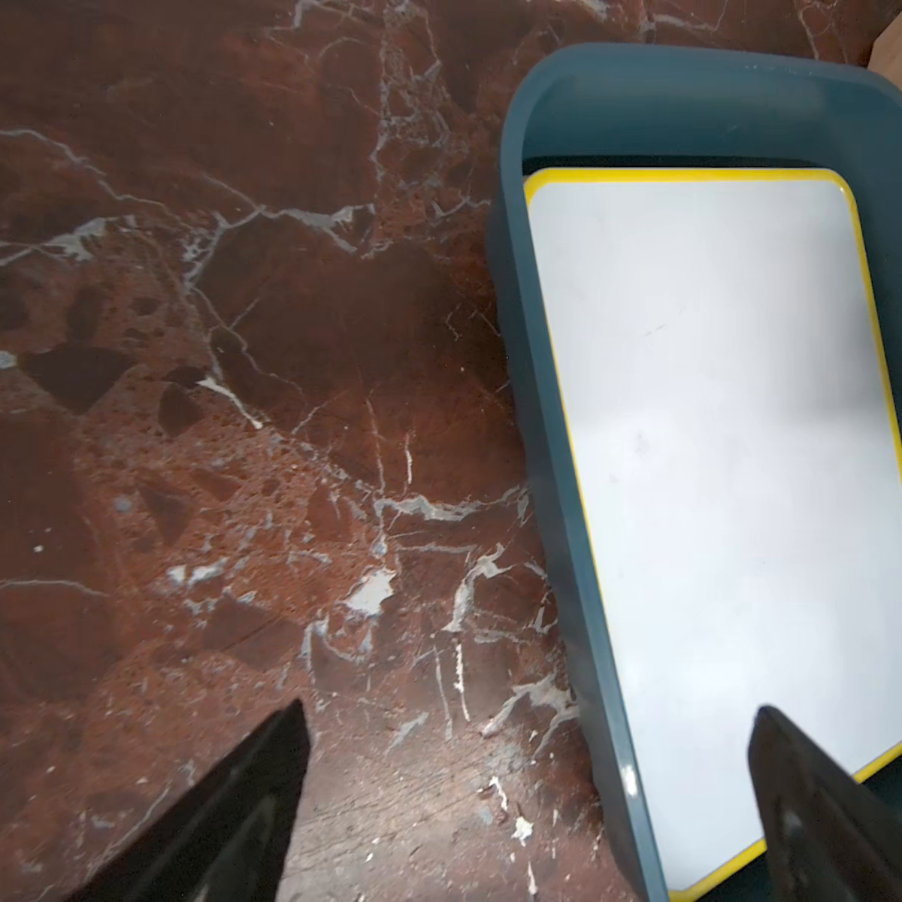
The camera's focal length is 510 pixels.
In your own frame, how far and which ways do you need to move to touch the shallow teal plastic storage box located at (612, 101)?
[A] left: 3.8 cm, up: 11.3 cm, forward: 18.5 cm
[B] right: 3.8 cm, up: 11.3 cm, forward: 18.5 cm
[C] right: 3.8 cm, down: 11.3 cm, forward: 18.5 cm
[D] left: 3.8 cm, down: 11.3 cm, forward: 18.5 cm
B
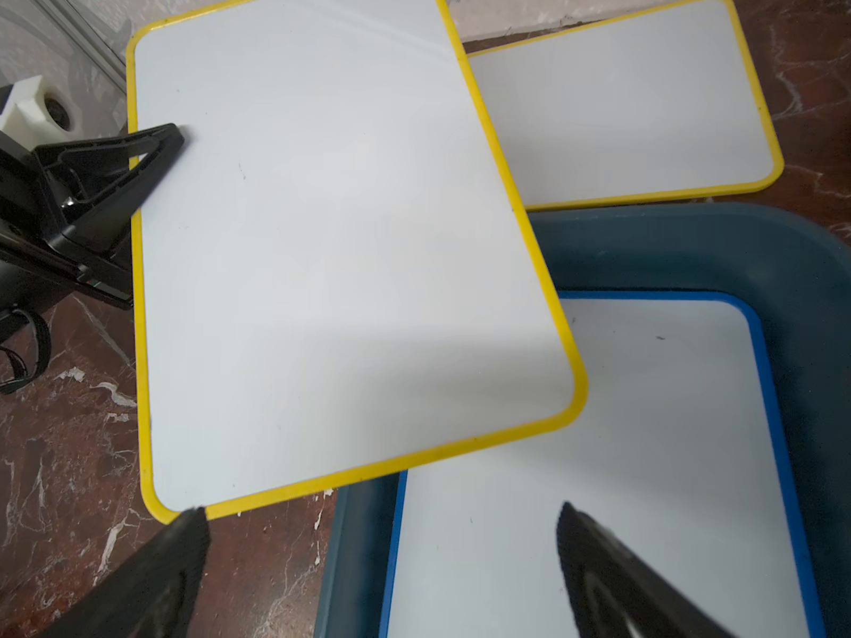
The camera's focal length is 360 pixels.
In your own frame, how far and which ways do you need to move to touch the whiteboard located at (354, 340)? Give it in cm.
left: 1.3 cm, up: 0.7 cm, forward: 8.2 cm
